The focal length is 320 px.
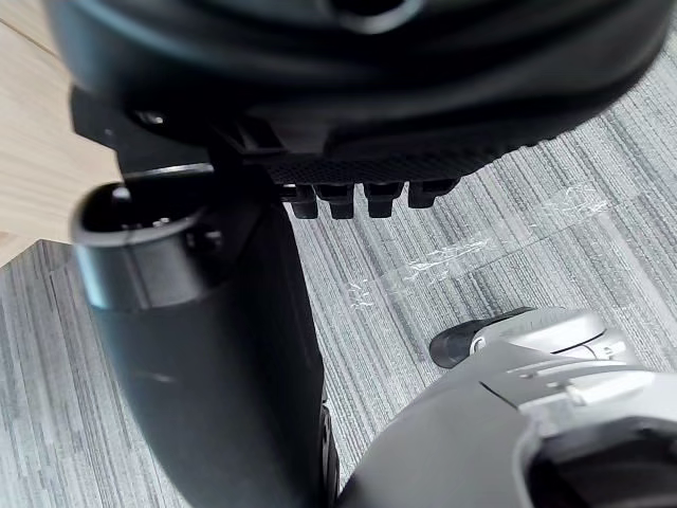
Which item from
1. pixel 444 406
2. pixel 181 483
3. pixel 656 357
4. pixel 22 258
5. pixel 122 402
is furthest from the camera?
pixel 22 258

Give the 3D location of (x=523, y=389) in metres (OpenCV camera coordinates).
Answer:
(0.053, 0.039, 0.096)

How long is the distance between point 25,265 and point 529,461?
3.999 ft

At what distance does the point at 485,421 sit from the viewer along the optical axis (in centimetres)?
8.2

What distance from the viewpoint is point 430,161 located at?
0.224ft

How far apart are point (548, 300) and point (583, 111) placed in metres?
0.54

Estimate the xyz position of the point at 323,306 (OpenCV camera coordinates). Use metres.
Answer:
(-0.043, 0.092, 0.611)

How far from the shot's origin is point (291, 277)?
67 mm

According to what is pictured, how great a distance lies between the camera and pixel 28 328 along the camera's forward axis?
2.767ft

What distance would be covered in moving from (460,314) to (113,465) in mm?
833

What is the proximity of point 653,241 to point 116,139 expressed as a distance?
2.145ft

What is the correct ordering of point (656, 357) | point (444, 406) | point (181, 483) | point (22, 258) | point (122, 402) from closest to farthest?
point (181, 483), point (444, 406), point (656, 357), point (122, 402), point (22, 258)

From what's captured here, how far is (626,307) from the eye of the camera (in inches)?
18.63

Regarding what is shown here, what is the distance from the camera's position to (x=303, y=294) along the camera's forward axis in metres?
0.07

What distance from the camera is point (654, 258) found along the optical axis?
0.47 meters

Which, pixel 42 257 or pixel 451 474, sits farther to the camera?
pixel 42 257

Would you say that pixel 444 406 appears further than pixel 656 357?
No

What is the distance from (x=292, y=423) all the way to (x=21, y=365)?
118.0 cm

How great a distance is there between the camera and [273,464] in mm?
60

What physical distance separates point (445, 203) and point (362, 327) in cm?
26.9

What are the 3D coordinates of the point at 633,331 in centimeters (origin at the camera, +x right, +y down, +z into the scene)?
(42.2, 10.7, 46.7)

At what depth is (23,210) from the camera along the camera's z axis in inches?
28.30

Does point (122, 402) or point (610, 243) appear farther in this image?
point (122, 402)
